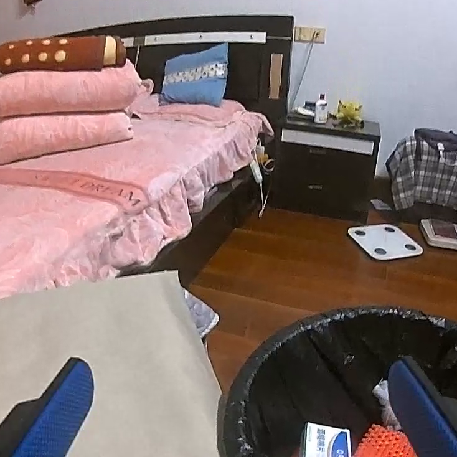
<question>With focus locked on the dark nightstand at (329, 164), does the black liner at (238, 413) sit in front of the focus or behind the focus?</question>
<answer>In front of the focus.</answer>
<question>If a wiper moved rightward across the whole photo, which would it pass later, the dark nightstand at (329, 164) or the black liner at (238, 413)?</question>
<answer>The dark nightstand.</answer>
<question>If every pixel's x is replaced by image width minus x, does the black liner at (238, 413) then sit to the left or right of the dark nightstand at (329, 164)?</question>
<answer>Right.</answer>
